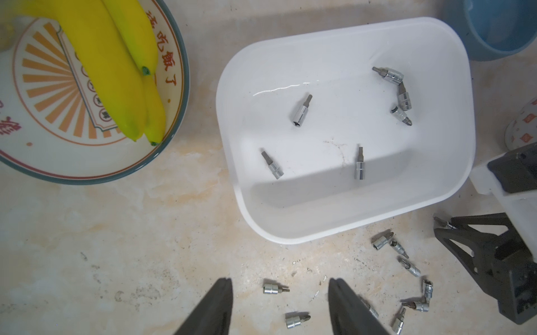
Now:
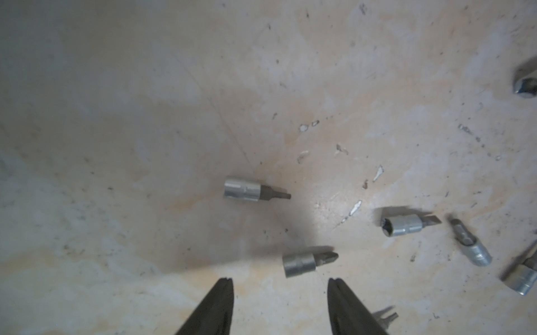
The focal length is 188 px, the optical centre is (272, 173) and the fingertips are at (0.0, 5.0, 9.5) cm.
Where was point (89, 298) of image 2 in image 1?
out of view
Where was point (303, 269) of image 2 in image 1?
[295, 324]
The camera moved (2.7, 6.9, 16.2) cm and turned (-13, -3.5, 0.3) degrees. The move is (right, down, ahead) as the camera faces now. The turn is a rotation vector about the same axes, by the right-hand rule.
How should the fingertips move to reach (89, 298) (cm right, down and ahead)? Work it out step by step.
In image 1: out of view, so can't triangulate
Estimated depth ≈ 10.8 cm
Right of the camera ≈ -10.6 cm
Down from the camera ≈ 6.7 cm
From the fingertips = (right, down, depth) − fingertips = (-10.6, 6.7, 10.8) − (0.0, 5.0, 9.5) = (-10.6, 1.7, 1.3) cm
Between the fingers? no
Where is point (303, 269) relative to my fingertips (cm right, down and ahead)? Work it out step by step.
In image 1: (295, 324)
Lens distortion: small
With the camera's turn undone = (295, 324) rotated by (13, 3.5, -0.3) degrees = (303, 265)
Disparity in y = 265 − 269 = -4 px, too small to triangulate
Estimated depth ≈ 10.5 cm
Right of the camera ≈ 1.7 cm
Down from the camera ≈ 5.0 cm
From the fingertips = (right, down, depth) − fingertips = (1.7, 5.0, 10.5) − (0.0, 5.0, 9.5) = (1.7, 0.0, 1.0) cm
Between the fingers? maybe
